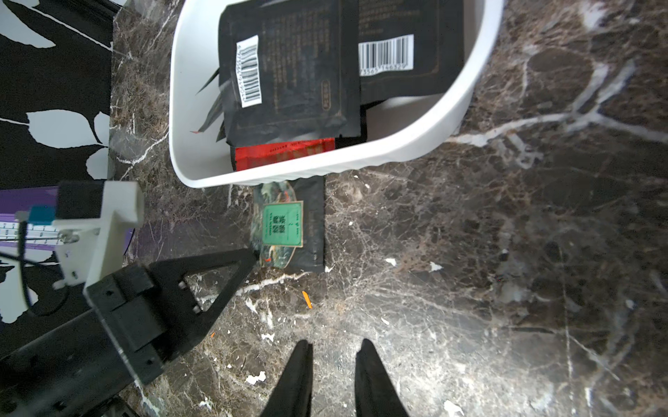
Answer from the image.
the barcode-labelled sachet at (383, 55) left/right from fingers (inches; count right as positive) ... 1.0
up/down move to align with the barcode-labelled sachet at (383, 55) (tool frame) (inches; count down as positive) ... -4.0
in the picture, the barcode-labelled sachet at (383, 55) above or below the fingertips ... above
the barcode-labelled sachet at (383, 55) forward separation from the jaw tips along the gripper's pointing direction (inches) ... 3.1
